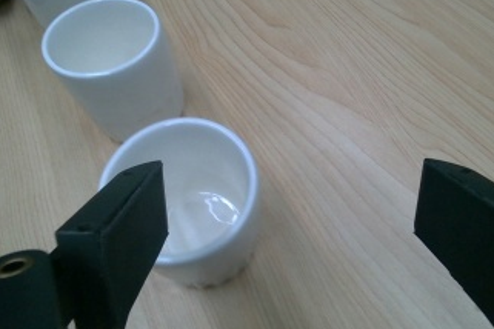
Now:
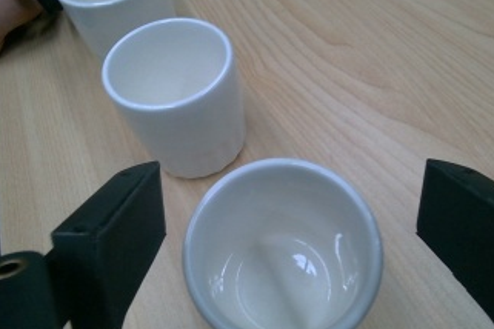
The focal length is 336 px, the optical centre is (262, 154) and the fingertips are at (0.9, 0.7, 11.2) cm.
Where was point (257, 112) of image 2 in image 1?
[198, 86]
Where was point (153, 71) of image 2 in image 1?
[93, 44]
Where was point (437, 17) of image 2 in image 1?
[370, 4]
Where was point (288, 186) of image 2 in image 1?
[198, 143]
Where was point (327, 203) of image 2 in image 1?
[229, 156]
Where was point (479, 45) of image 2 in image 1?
[402, 30]
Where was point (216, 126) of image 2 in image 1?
[148, 94]
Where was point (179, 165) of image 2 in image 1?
[117, 130]
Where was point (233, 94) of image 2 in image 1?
[164, 65]
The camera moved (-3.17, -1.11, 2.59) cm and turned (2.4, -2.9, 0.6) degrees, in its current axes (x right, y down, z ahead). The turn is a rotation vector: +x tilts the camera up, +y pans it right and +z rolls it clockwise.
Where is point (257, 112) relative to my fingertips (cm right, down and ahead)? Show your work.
In image 1: (198, 86)
Lens distortion: small
With the camera's turn undone = (198, 86) rotated by (-2.4, 2.9, -0.6) degrees = (215, 102)
Parallax in x = 215 - 257 = -42 px
Pixels from centre = 215 - 262 = -47 px
Depth = (focal length * move right - pixels from centre * move ahead) / parallax = (336 * (-3.17) - (-47) * 2.59) / (-42) = (-1065.12 - (-121.73)) / (-42) = -943.39 / (-42) = 22.5 cm
Right of the camera = (x - centre x) * depth / focal length = (257 - 262) * 22.5 / 336 = -0.3 cm
Down from the camera = (y - centre y) * depth / focal length = (112 - 154) * 22.5 / 336 = -2.8 cm
Offset = (right, down, depth) - fingertips = (-0.3, -2.8, 22.5) - (0.9, 0.7, 11.2) = (-1.2, -3.5, 11.3) cm
Between the fingers? no
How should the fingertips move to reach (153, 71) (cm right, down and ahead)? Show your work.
In image 1: (93, 44)
Lens distortion: small
With the camera's turn undone = (93, 44) rotated by (-2.4, 2.9, -0.6) degrees = (115, 63)
Parallax in x = 115 - 153 = -38 px
Pixels from centre = 115 - 262 = -147 px
Depth = (focal length * move right - pixels from centre * move ahead) / parallax = (336 * (-3.17) - (-147) * 2.59) / (-38) = (-1065.12 - (-380.73)) / (-38) = -684.39 / (-38) = 18.0 cm
Right of the camera = (x - centre x) * depth / focal length = (153 - 262) * 18.0 / 336 = -5.8 cm
Down from the camera = (y - centre y) * depth / focal length = (71 - 154) * 18.0 / 336 = -4.4 cm
Offset = (right, down, depth) - fingertips = (-5.8, -4.4, 18.0) - (0.9, 0.7, 11.2) = (-6.7, -5.1, 6.8) cm
Between the fingers? no
